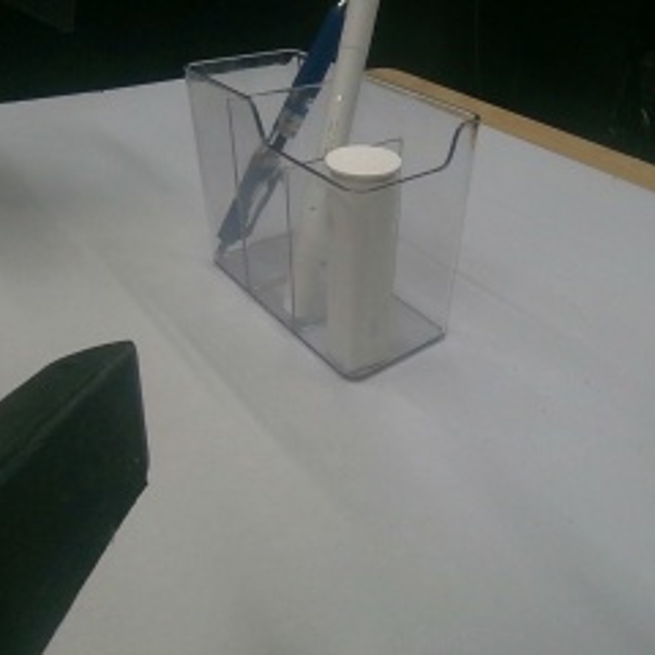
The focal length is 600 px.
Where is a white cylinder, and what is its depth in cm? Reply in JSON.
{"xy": [364, 206], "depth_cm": 20.3}
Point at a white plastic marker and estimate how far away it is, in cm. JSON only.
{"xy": [312, 225], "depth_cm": 22.2}
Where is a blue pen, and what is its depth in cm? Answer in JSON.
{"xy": [263, 173], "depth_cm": 23.9}
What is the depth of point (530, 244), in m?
0.348
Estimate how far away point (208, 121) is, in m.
0.264
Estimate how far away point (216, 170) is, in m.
0.276
